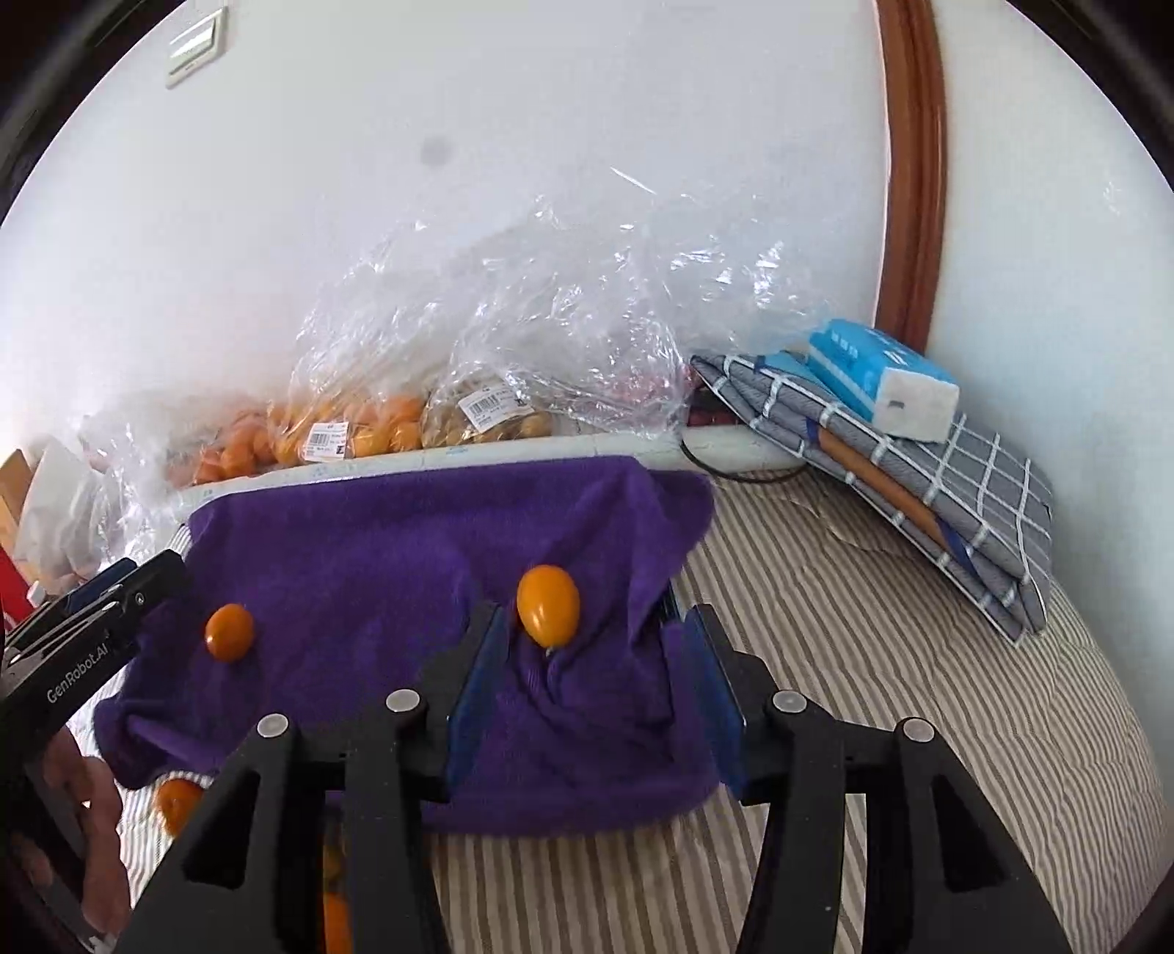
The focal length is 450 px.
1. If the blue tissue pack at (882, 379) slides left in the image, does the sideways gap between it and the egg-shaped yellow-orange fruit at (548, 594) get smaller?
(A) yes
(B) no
A
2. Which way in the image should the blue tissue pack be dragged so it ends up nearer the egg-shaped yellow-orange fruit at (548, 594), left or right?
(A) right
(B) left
B
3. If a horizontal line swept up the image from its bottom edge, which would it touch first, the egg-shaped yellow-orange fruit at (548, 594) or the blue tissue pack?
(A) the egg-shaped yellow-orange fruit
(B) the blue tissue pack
A
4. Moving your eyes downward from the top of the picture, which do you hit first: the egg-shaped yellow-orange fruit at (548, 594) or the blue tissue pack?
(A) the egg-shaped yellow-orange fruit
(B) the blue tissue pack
B
